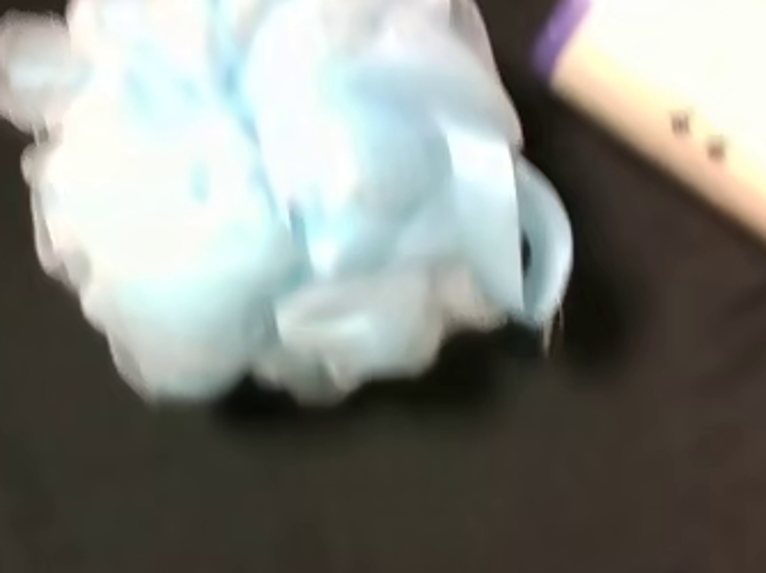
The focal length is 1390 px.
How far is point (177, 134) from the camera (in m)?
0.37
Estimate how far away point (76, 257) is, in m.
0.38
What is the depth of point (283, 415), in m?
0.44
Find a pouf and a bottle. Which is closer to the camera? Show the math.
Pouf: pixel (276, 184), depth ≈ 36.4 cm
Bottle: pixel (748, 81), depth ≈ 40.1 cm
Compare the depths: 36.4 < 40.1
Closer to the camera: pouf
